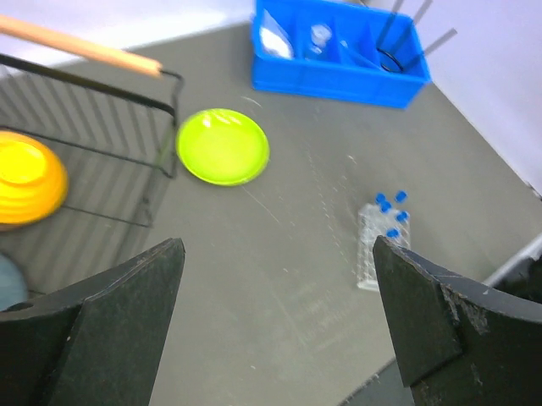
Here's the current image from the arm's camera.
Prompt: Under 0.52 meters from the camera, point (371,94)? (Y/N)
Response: N

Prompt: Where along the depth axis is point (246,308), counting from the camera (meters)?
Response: 0.472 meters.

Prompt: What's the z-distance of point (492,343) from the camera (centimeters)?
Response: Roughly 6.6 centimeters.

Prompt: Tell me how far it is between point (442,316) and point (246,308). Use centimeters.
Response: Around 41.3 centimeters.

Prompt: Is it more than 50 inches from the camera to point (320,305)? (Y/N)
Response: N

